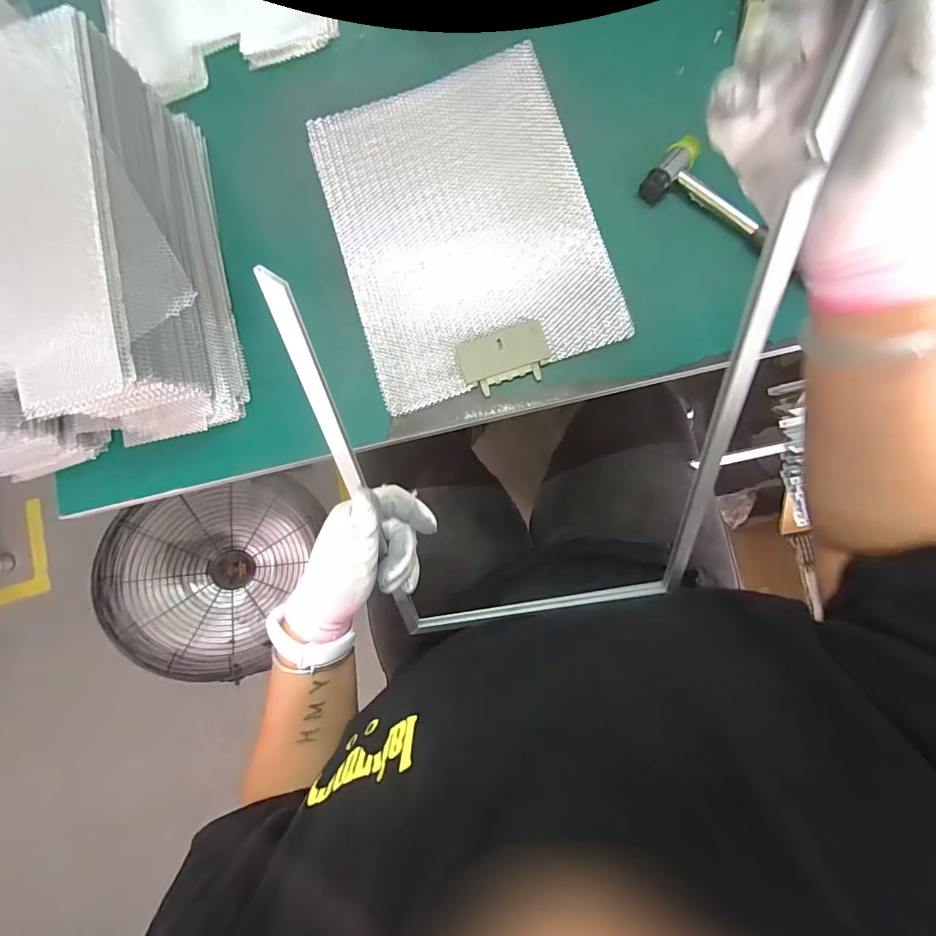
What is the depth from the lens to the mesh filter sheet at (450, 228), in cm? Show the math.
Edge pixels: (424, 84), (523, 374)
Real span across the view ≈ 31.2 cm
Span in the image = √((523 − 424)² + (374 − 84)²) = 306 px
Focal length ≈ 440 px
Depth = focal length × real span ÷ span in the image = 440 × 31.2 ÷ 306 = 44.9 cm
